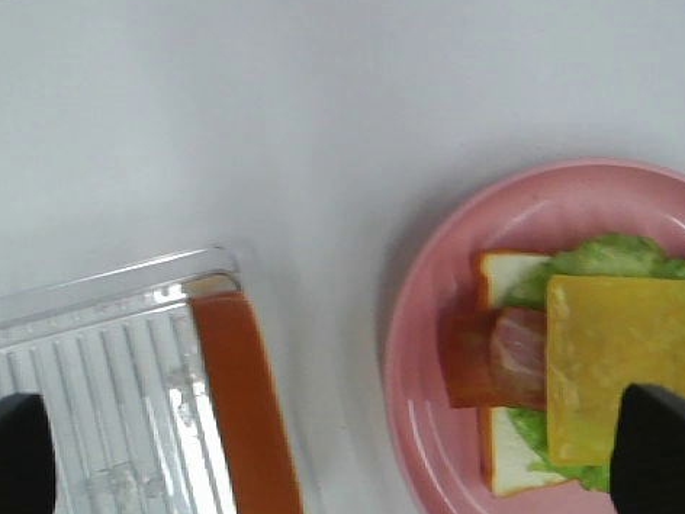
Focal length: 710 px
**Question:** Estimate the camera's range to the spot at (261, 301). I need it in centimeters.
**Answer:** 35 centimeters or so.

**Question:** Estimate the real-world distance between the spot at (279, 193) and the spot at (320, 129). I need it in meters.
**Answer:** Estimated: 0.04 meters.

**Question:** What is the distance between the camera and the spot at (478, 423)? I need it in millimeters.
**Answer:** I'd estimate 341 millimeters.

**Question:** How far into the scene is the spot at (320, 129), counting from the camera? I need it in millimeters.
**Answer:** 357 millimeters, roughly.

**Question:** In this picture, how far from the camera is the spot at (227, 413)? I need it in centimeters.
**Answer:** 21 centimeters from the camera.

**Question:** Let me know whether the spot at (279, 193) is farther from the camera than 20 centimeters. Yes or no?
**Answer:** yes

